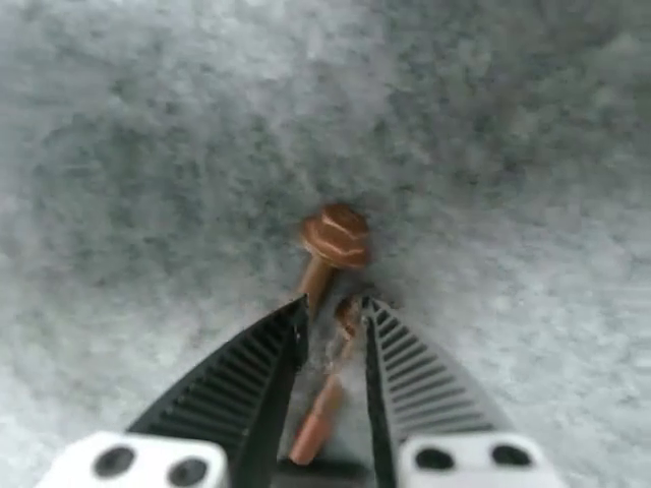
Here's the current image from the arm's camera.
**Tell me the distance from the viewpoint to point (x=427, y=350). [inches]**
4.0

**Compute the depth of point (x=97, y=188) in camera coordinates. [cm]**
13.9

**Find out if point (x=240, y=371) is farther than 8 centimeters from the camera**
yes

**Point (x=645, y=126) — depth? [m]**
0.111

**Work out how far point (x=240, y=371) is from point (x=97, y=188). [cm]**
7.9

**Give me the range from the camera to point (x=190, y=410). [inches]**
3.4

